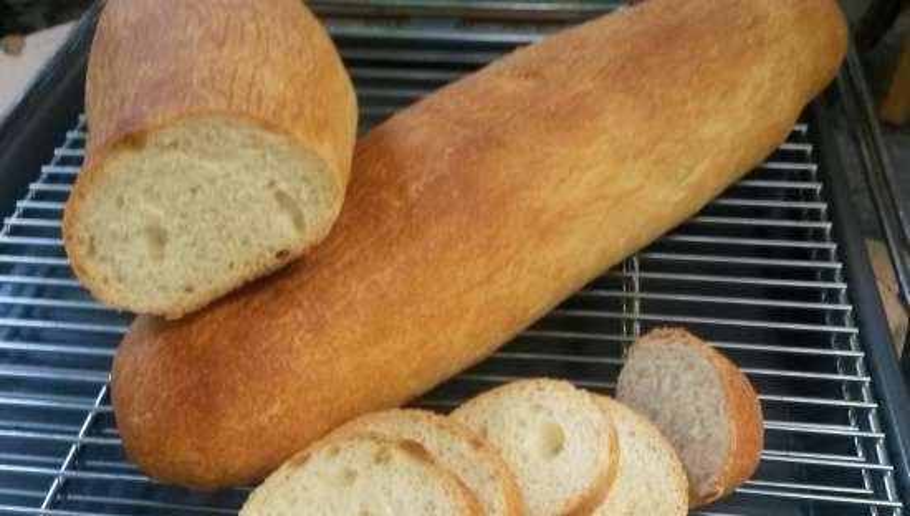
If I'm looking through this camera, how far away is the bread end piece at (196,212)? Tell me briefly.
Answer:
Looks like 519 mm.
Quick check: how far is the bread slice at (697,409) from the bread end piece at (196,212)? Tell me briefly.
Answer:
Looks like 193 mm.
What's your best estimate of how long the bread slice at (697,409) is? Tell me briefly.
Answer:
Roughly 64 mm.
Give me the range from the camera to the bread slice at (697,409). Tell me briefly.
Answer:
544 mm.
